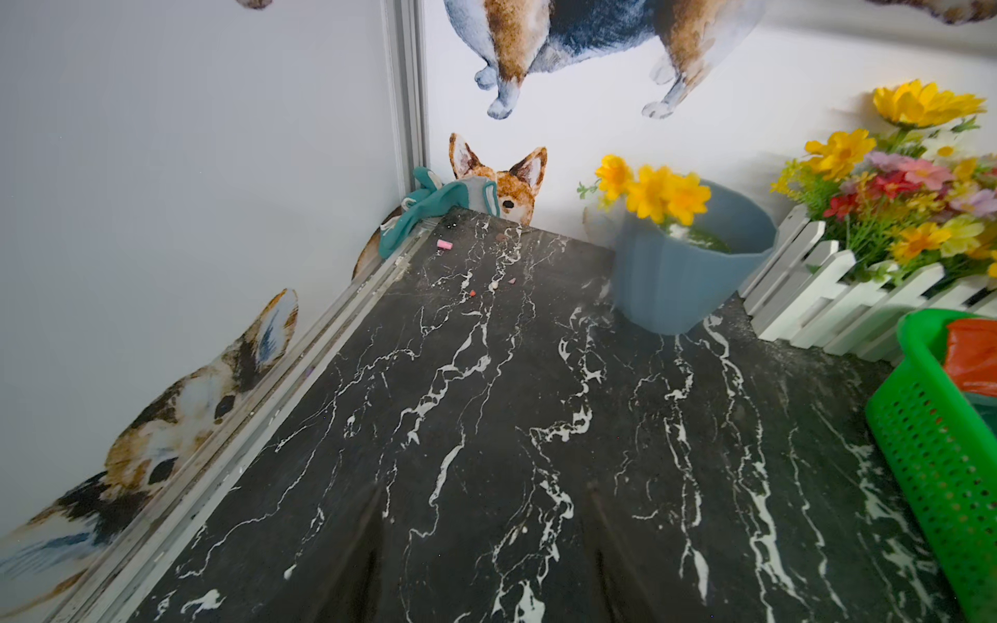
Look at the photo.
To grasp the blue-grey pot located at column 676, row 280, the jaws have to slide right.
To be level with the blue-grey pot located at column 676, row 280, the gripper must still advance 240 millimeters.
To reach the white picket planter located at column 811, row 310, the hand has to go right.
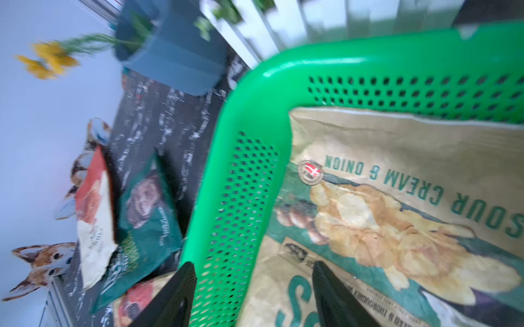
To grasp the white picket planter located at column 303, row 22, the jaws have to slide right.
To be level with the blue-grey pot located at column 181, row 60, the gripper must still advance 226 millimeters.
To reach the green basket located at column 434, row 74, the hand has to go right.
